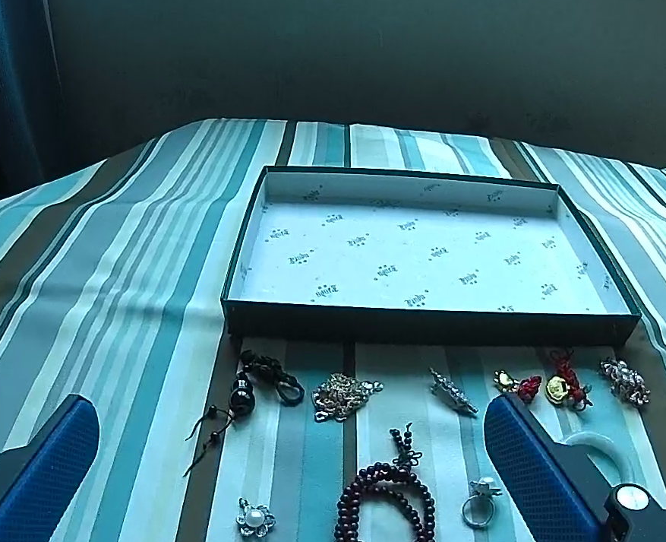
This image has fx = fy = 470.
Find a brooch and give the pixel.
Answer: (452, 392)
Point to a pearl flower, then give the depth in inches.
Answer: (255, 518), 8.9 inches
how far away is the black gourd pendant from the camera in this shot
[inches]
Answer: 11.4 inches, roughly.
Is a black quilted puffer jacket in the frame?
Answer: no
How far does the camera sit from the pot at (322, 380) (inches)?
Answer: I can't spot any pot.
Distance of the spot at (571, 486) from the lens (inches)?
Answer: The spot at (571, 486) sits about 3.0 inches away.
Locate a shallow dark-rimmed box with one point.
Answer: (426, 328)
